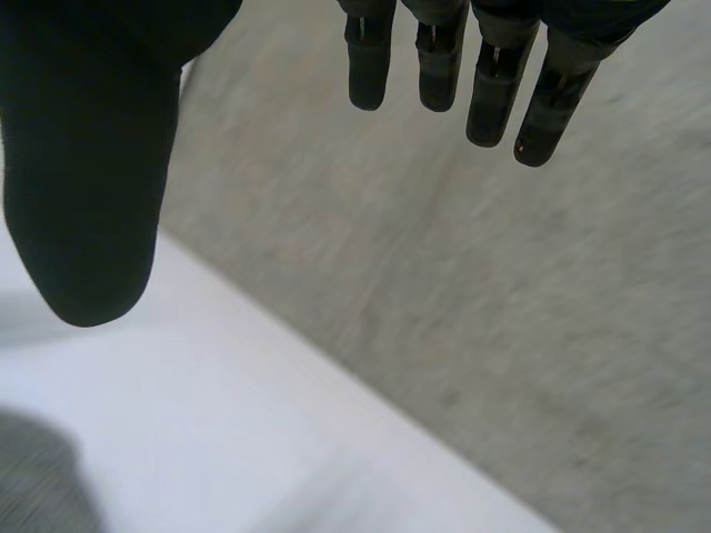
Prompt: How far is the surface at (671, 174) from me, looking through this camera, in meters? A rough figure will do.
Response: 0.55

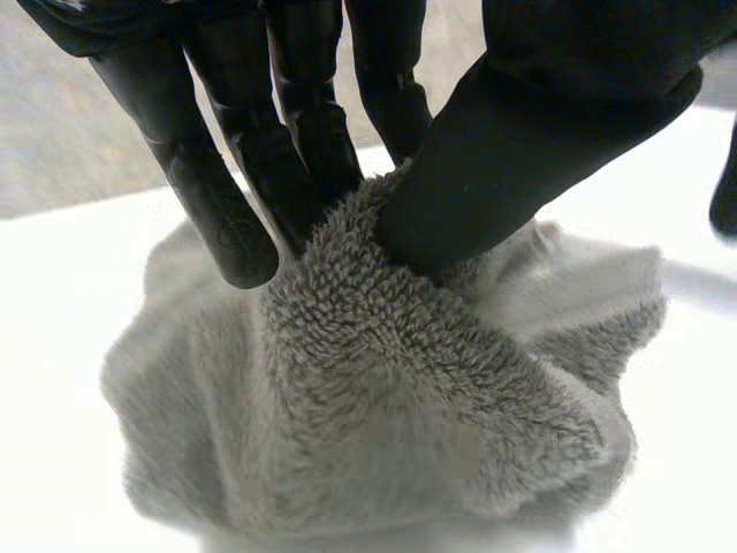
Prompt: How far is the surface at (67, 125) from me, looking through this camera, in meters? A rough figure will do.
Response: 0.63

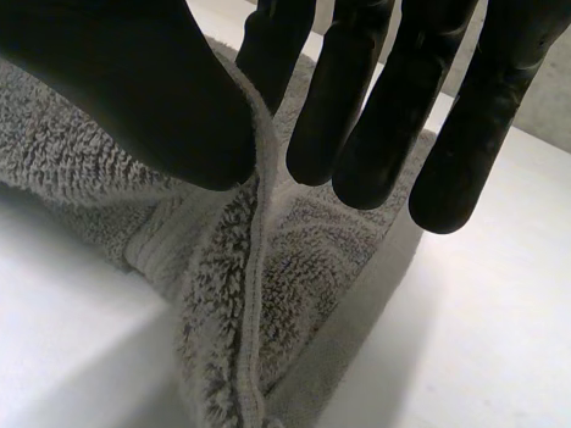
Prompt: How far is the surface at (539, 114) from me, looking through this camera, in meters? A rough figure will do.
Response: 0.59

